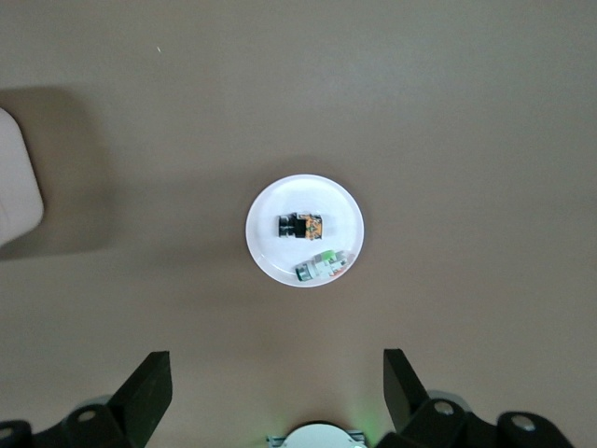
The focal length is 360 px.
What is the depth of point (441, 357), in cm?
64.6
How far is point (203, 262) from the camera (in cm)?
59.7
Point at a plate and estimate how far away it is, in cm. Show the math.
Location: (301, 193)
Edges: (245, 231), (363, 231)
Span in the image = 363 - 245 = 118 px
Physical span ≈ 18.5 cm
Distance = focal length · physical span / span in the image = 360 · 18.5 / 118 = 56.4 cm
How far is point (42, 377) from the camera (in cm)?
66.2
